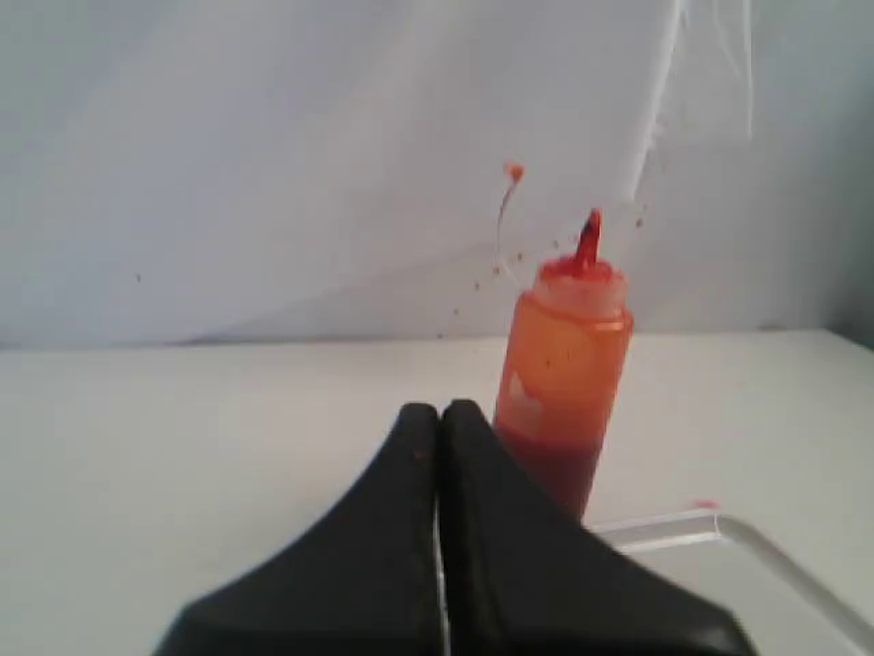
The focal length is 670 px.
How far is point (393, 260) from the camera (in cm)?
62.6
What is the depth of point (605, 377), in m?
0.381
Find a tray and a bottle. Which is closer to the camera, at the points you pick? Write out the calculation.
Tray: at (714, 554), depth: about 42.5 cm
Bottle: at (571, 328), depth: about 37.8 cm
Comparison: 37.8 < 42.5
Answer: bottle
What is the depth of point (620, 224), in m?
0.706
